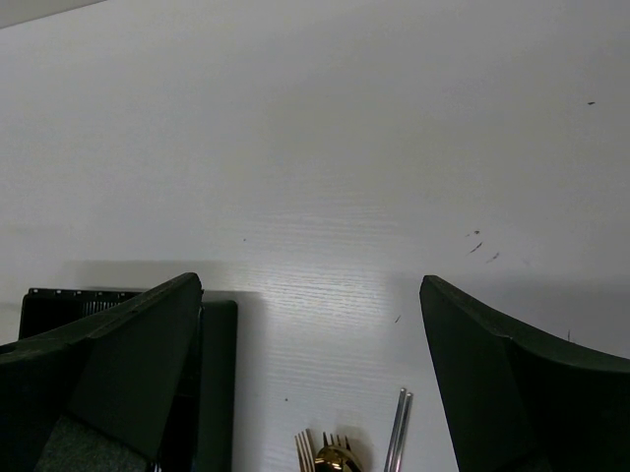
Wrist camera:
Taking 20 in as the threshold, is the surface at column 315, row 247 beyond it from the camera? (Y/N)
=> N
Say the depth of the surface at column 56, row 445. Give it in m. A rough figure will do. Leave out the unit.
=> 0.07
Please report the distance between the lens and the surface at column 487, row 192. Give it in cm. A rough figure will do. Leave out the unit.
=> 29
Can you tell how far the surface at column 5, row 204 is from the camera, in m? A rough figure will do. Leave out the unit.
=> 0.49
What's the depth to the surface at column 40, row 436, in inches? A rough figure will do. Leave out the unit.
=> 3
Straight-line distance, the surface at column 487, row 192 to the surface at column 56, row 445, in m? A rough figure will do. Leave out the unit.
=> 0.29
